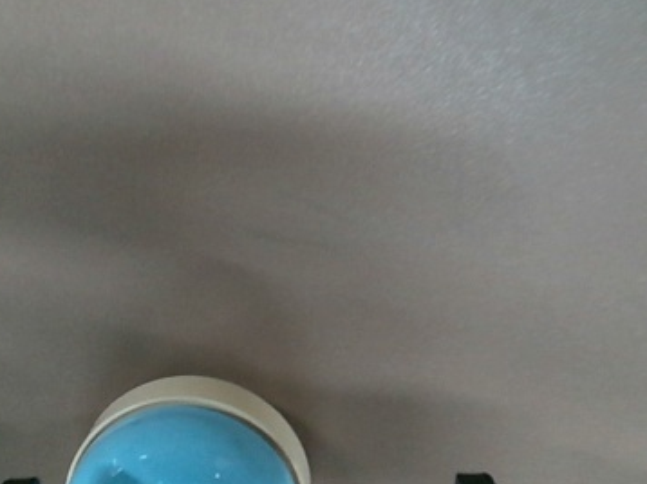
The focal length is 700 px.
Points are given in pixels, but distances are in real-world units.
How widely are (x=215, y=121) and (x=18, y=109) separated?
0.05 m

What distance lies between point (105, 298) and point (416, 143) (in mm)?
88

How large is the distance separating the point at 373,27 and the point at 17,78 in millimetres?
87

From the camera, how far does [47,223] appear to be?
0.572 ft

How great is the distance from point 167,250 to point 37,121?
0.147 feet

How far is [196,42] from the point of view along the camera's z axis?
0.17 meters

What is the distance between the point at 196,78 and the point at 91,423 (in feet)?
0.32

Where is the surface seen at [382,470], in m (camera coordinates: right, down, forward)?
(0.016, 0.062, 0.190)

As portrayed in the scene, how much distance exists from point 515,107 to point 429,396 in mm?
77

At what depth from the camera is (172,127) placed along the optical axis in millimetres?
170

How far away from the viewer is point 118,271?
0.18 m

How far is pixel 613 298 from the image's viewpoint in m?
0.18

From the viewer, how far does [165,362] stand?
0.18 meters

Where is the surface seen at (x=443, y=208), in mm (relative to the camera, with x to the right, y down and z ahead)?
(30, -8, 175)

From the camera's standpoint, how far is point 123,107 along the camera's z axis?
0.554ft

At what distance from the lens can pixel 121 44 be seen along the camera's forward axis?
6.52 inches

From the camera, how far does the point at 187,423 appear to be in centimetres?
16.4

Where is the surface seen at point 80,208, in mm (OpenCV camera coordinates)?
(-61, -8, 174)
